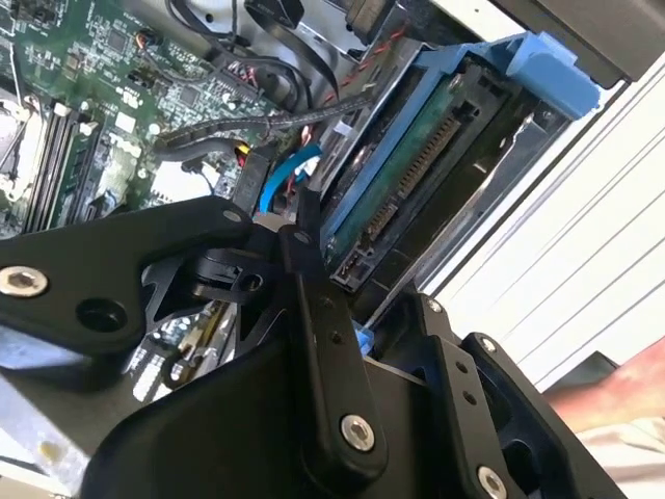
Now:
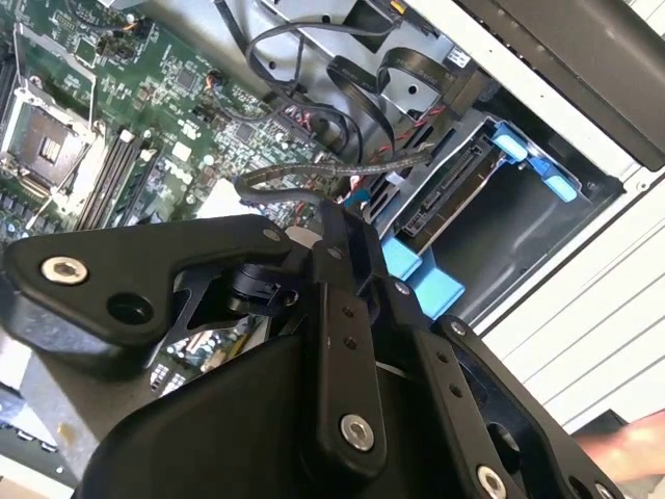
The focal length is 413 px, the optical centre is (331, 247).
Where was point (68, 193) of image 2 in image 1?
[12, 178]
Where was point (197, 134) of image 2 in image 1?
[139, 102]
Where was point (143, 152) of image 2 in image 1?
[82, 125]
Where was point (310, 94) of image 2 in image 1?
[253, 47]
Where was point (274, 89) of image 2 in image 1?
[214, 45]
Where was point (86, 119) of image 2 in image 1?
[14, 94]
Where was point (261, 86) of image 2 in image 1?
[200, 42]
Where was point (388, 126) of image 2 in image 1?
[327, 70]
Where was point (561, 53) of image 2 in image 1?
out of view
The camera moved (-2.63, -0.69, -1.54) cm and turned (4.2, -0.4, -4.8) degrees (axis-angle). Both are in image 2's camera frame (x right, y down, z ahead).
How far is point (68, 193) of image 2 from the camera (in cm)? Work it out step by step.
Same point in image 1: (12, 178)
Lens distortion: small
With the camera's turn undone = (12, 178) rotated by (-4.2, 0.4, 4.8) degrees = (26, 183)
Shift in x = 26 − 68 = -42 px
Pixels from centre = 26 − 331 = -305 px
Depth = (focal length × move right − pixels from centre × move ahead) / shift = (413 × (-2.63) − (-305) × (-1.54)) / (-42) = (-1086.19 − 469.7) / (-42) = -1555.89 / (-42) = 37.0 cm
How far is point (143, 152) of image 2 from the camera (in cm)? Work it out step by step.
Same point in image 1: (82, 125)
Lens distortion: small
With the camera's turn undone = (82, 125) rotated by (-4.2, 0.4, 4.8) degrees = (100, 138)
Shift in x = 100 − 143 = -43 px
Pixels from centre = 100 − 331 = -231 px
Depth = (focal length × move right − pixels from centre × move ahead) / shift = (413 × (-2.63) − (-231) × (-1.54)) / (-43) = (-1086.19 − 355.74) / (-43) = -1441.93 / (-43) = 33.5 cm
